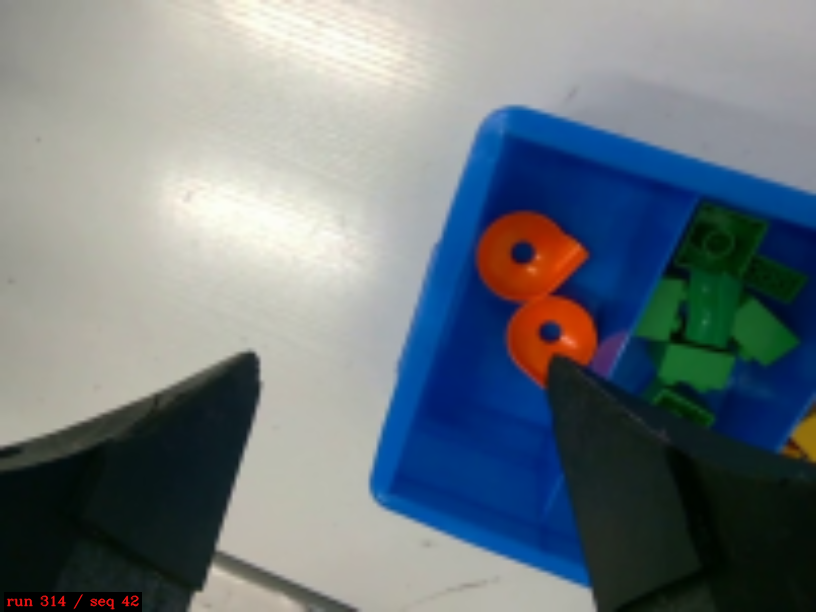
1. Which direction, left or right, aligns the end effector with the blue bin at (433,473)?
Should be right.
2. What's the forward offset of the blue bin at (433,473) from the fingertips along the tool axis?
2 cm more.
